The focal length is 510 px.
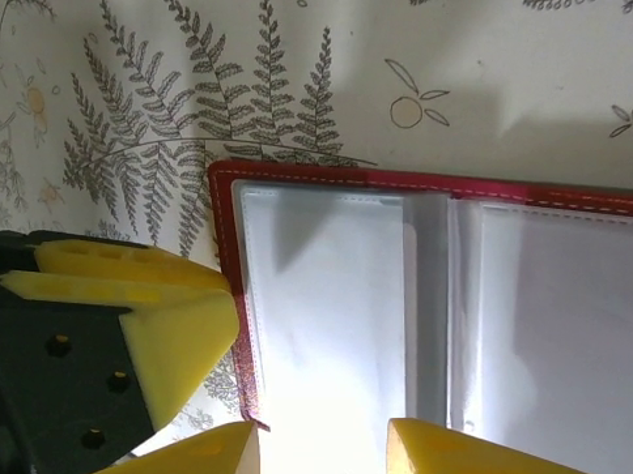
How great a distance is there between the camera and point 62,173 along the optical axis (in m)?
0.235

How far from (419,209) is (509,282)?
0.027 meters

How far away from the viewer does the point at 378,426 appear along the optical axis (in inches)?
6.05

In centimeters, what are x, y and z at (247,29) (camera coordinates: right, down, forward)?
(-2.0, -6.0, 14.9)

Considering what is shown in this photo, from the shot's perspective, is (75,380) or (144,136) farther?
(144,136)

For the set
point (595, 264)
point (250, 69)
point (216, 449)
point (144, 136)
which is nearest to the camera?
point (216, 449)

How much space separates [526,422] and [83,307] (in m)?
0.115

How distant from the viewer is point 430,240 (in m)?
0.126

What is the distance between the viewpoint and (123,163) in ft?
0.672

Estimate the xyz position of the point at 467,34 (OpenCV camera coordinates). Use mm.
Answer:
(34, -45, 114)

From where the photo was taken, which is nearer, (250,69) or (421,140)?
(421,140)

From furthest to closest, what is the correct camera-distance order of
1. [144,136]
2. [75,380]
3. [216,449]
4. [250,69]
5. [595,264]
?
[144,136] → [250,69] → [75,380] → [595,264] → [216,449]

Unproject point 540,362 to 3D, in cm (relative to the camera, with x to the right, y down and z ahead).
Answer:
(5.3, 3.0, 12.0)

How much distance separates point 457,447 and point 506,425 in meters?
0.063

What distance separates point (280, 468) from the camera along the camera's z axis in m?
0.209

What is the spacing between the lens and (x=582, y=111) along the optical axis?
0.347 ft

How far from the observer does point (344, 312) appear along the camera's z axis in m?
0.145

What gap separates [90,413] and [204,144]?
0.091m

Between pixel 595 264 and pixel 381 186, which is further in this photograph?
pixel 381 186

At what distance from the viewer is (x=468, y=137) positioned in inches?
4.78

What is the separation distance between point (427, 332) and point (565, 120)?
2.39 inches

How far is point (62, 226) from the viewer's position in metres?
0.251
